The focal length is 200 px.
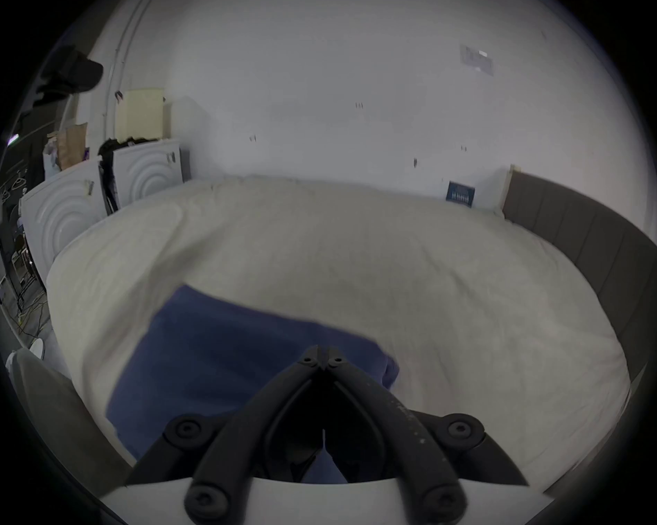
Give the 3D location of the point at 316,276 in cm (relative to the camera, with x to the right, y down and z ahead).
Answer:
(-1.7, 2.0, 28.3)

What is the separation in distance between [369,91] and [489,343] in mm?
1174

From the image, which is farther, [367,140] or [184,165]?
[184,165]

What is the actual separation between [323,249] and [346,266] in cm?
6.1

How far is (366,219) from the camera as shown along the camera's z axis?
1.627 feet

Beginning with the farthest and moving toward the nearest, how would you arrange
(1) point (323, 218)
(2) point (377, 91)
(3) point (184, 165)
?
(3) point (184, 165)
(2) point (377, 91)
(1) point (323, 218)

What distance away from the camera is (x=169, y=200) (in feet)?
2.012

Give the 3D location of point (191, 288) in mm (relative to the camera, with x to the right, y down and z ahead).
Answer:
(-191, 37, 231)

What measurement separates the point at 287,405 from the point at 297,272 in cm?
23.5

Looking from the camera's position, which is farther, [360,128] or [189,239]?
[360,128]

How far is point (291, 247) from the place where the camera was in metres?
0.347

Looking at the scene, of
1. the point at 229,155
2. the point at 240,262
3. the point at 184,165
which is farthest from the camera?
the point at 184,165

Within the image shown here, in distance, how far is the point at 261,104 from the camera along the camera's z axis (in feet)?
2.949

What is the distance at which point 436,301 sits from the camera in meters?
0.251

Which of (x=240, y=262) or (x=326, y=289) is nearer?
(x=326, y=289)

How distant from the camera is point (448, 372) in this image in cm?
15.9

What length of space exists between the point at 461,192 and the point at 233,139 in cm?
147.0

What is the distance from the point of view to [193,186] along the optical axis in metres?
0.839

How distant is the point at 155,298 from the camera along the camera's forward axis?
0.206m

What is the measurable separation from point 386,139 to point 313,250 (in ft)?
2.989

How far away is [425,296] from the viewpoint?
0.260m

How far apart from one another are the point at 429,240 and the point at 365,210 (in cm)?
21.8

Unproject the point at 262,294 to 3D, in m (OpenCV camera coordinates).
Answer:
(-0.086, 0.042, 0.243)
